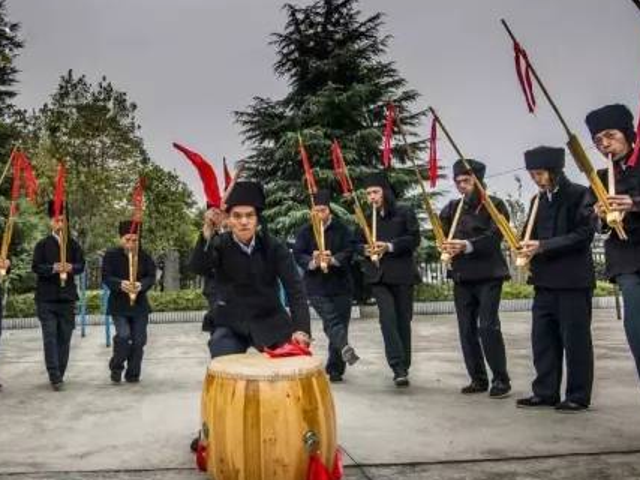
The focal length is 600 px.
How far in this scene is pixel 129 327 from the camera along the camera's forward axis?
6.31 meters

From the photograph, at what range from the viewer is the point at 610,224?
369 cm

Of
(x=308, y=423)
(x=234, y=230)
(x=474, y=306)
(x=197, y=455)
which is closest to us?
(x=308, y=423)

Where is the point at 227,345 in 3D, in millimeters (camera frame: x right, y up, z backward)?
(-552, -625, -3517)

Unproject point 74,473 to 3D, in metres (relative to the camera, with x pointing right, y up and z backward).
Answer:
(-1.26, -1.20, -2.99)

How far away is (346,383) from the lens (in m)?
5.77

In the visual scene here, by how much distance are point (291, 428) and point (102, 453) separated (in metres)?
1.50

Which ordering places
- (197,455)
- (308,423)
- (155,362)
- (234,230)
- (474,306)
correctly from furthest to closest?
(155,362) → (474,306) → (234,230) → (197,455) → (308,423)

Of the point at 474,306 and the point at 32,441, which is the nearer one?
the point at 32,441

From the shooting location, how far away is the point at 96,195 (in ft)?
61.8

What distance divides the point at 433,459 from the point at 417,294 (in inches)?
495

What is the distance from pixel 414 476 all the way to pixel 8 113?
716 inches

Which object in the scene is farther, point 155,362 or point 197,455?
point 155,362

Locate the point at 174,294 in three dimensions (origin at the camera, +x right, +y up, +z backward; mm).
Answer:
(-3742, -1405, -15160)

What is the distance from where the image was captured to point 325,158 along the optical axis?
16451mm

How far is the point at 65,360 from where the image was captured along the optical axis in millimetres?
5937

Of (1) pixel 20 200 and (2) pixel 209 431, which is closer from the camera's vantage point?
(2) pixel 209 431

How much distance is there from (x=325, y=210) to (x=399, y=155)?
11285 mm

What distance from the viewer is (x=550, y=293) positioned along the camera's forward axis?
464 cm

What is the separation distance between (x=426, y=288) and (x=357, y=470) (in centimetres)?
1326

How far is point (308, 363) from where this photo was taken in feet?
8.69

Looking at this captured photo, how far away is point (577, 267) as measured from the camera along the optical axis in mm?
4527

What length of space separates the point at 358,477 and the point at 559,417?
1.86 meters
